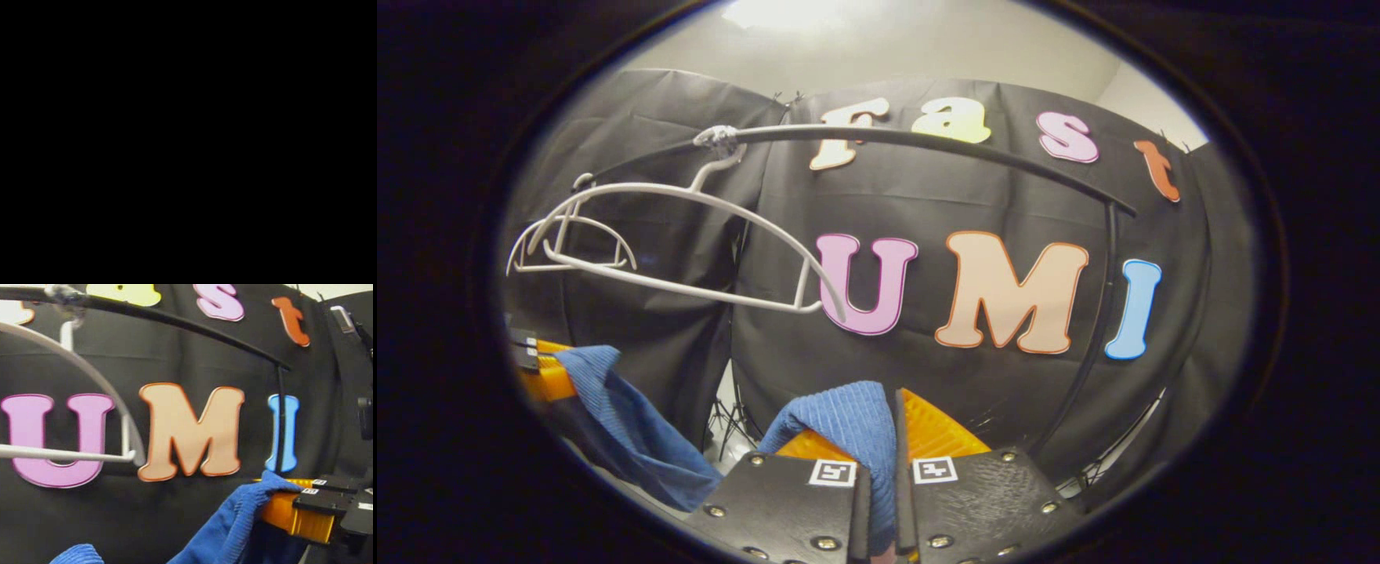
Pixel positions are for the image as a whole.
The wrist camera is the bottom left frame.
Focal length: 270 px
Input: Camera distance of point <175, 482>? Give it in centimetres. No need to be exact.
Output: Around 74 centimetres.
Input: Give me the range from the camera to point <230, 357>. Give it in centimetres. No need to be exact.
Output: Roughly 81 centimetres from the viewpoint.
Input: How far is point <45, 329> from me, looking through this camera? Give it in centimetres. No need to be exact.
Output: That's 65 centimetres.
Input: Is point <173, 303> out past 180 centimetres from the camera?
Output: No.
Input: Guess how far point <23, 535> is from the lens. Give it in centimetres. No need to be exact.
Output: Its depth is about 57 centimetres.
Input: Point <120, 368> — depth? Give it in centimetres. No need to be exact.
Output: Maybe 68 centimetres.
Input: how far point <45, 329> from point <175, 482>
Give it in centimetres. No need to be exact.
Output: 63 centimetres or so.
